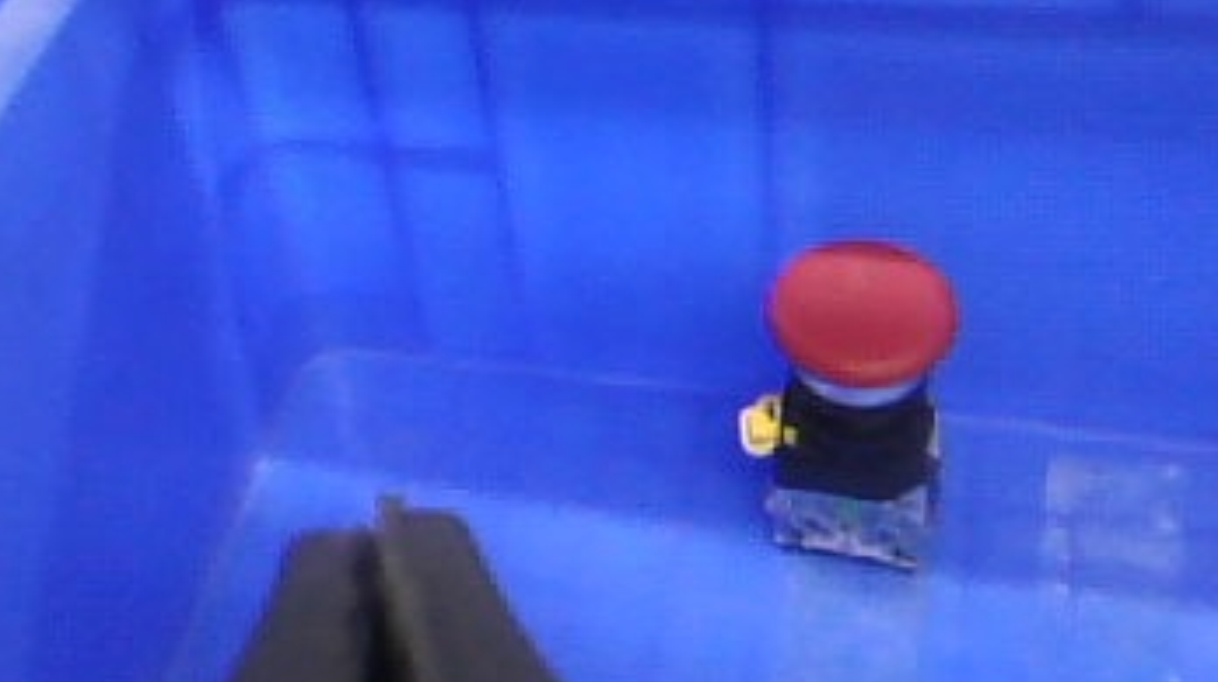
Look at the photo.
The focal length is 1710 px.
What's the range from the camera to the red button at pixel x=859, y=309 in millimetres? Digits only.
346
Measure the width of the red button at pixel x=859, y=309 from the image. Give it in millimetres. Digits only.
37
